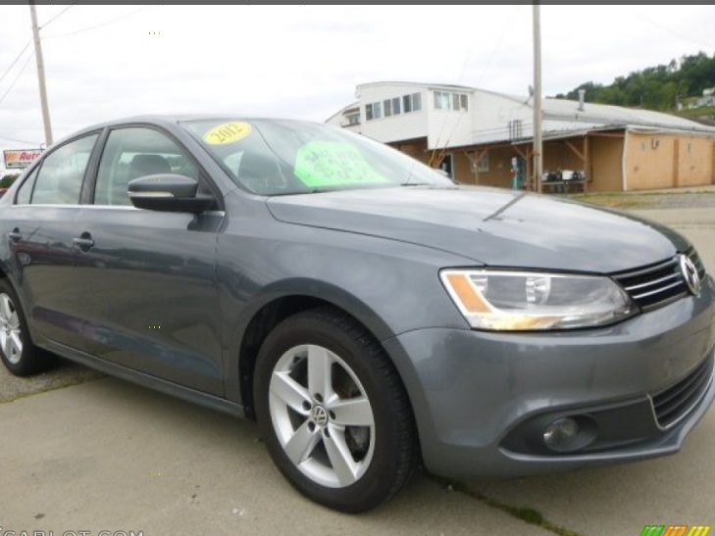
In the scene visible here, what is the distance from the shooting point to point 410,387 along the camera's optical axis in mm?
2012

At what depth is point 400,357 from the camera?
2.01 m

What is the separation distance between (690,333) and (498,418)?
771 mm

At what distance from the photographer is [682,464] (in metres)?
2.57

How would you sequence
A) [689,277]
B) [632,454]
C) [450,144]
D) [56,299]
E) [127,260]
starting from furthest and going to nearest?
[450,144]
[56,299]
[127,260]
[689,277]
[632,454]

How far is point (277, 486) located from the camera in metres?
2.57

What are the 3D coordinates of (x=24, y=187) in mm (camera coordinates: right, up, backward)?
(-2193, 529, -4201)

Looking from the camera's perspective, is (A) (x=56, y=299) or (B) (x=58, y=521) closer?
(B) (x=58, y=521)

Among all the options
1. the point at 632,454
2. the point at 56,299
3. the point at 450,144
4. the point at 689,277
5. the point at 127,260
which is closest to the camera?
the point at 632,454

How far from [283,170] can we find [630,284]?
1.55m

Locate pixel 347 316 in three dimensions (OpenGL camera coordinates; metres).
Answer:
(-0.03, -0.17, -2.19)

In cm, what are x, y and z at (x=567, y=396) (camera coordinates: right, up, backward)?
(62, -38, -190)

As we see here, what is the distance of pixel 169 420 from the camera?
331 cm

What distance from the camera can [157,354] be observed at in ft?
9.50

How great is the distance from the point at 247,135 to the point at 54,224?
4.29 feet

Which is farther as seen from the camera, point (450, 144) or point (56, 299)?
point (450, 144)

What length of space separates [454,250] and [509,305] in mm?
247

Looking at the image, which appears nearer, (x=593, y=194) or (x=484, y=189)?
(x=484, y=189)

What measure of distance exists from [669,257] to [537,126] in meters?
16.2

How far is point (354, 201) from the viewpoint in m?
2.52

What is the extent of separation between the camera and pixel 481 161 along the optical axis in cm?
3400

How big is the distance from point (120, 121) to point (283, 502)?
85.5 inches

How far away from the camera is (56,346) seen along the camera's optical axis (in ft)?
12.1
